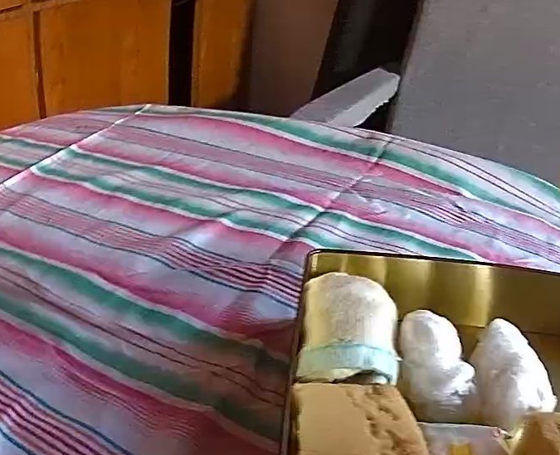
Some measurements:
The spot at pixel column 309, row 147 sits 55.9 cm from the camera.
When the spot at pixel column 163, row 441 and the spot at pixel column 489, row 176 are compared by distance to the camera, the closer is the spot at pixel column 163, row 441.
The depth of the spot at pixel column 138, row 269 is 37.0 cm.
